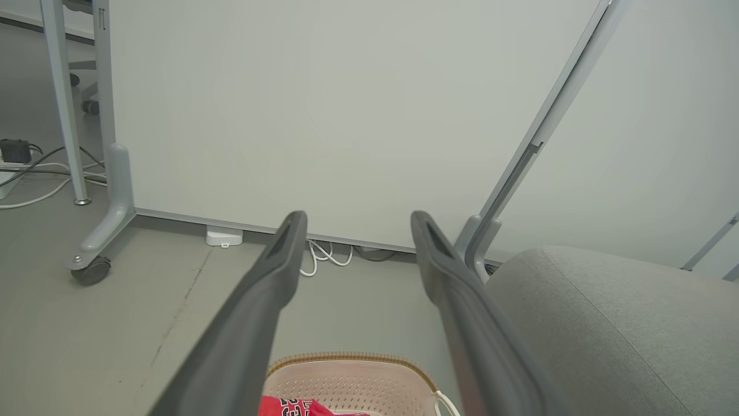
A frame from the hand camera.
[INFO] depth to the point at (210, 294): 63 centimetres
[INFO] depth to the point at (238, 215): 74 centimetres
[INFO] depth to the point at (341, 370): 45 centimetres
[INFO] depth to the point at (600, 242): 102 centimetres
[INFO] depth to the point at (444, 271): 7 centimetres
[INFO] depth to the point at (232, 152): 65 centimetres
